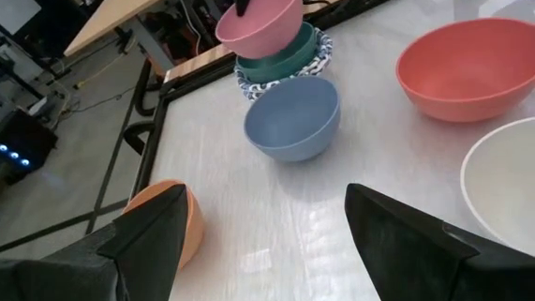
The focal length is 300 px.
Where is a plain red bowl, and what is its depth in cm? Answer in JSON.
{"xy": [465, 68], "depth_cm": 41.4}
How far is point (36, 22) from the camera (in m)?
3.758
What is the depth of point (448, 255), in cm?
6.0
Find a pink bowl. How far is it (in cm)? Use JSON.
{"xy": [255, 35], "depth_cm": 46.1}
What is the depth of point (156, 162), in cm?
67.1
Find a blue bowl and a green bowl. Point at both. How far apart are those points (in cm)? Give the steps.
Blue bowl: at (292, 118), depth ≈ 50.5 cm
Green bowl: at (265, 69), depth ≈ 51.6 cm
Offset in the image plane ≈ 9.5 cm
Depth offset = 51.6 - 50.5 = 1.1 cm
Straight-line distance = sqrt(offset in the image plane^2 + depth offset^2) = sqrt(9.5^2 + 1.1^2) = 9.6 cm
